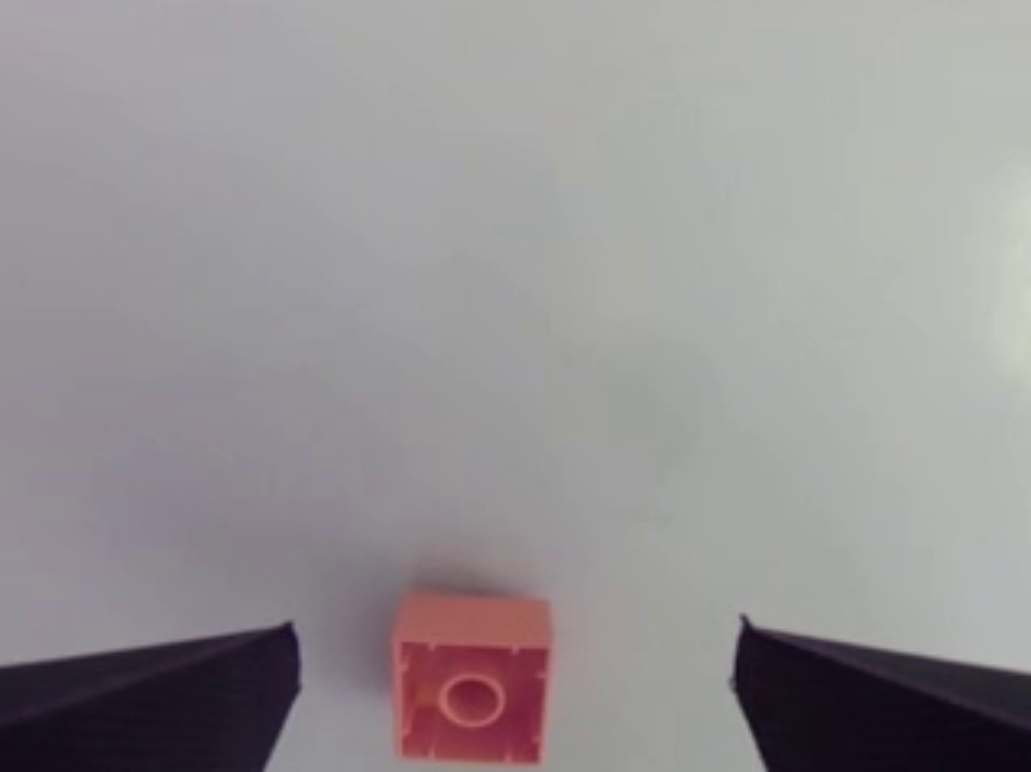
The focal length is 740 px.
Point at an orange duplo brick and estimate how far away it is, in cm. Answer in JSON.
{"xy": [468, 637], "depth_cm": 14.1}
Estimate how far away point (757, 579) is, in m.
0.161
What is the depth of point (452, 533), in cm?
15.7
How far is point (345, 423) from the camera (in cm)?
15.1
